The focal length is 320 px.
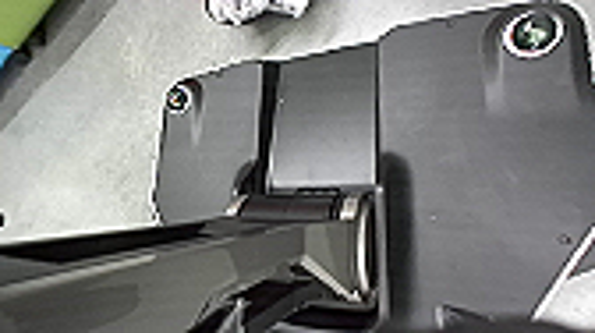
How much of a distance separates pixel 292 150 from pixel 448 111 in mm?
237

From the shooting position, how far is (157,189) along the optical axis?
0.60m

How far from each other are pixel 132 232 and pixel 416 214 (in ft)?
1.00

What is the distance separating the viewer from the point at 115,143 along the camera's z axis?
3.599 ft

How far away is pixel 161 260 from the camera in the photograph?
161mm

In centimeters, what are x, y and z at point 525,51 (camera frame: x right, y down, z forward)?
(26.0, -13.1, 36.2)

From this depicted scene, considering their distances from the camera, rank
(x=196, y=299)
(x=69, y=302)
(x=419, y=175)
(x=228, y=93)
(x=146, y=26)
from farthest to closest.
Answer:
(x=146, y=26) → (x=228, y=93) → (x=419, y=175) → (x=196, y=299) → (x=69, y=302)

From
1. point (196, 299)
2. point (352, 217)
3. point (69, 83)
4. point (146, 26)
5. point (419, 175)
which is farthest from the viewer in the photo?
point (69, 83)

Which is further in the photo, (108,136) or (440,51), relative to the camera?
(108,136)

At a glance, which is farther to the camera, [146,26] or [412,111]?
[146,26]

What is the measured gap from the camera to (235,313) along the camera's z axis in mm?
121

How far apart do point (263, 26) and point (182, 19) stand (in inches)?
12.75

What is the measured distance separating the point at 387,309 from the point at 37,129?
1490mm

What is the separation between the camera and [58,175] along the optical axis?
1201 millimetres

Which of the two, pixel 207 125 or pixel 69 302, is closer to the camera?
pixel 69 302

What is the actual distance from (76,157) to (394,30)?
1195 millimetres

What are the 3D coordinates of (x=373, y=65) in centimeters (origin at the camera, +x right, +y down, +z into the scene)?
(12.0, -15.8, 49.9)

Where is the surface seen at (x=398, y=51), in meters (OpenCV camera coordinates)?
(0.140, -0.158, 0.439)

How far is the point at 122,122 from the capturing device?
109.0 cm

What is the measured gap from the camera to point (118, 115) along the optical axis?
1096mm

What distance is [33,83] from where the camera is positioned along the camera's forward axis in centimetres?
129.0

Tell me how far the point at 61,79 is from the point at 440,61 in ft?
4.51

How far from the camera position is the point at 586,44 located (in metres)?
0.34
